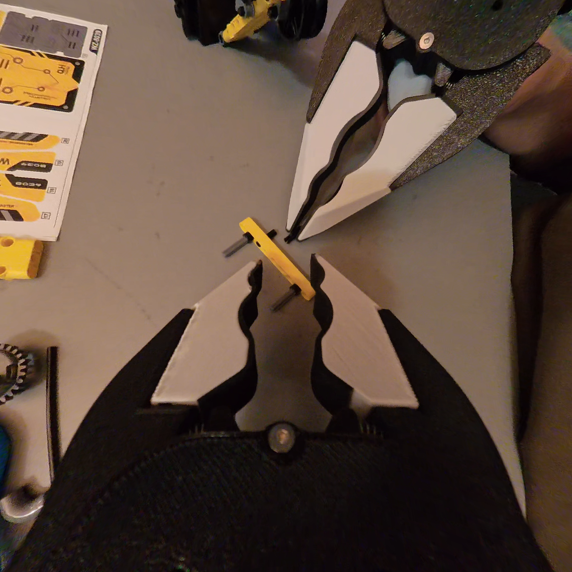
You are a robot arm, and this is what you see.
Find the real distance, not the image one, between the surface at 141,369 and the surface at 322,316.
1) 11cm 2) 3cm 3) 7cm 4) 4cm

3

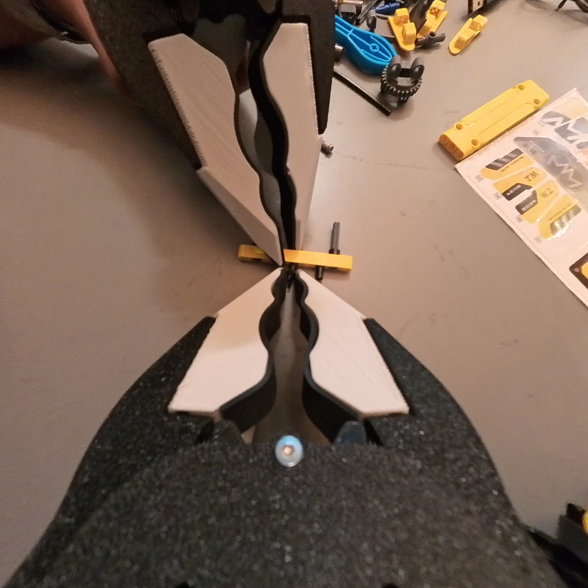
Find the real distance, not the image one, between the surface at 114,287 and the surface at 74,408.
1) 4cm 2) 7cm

2

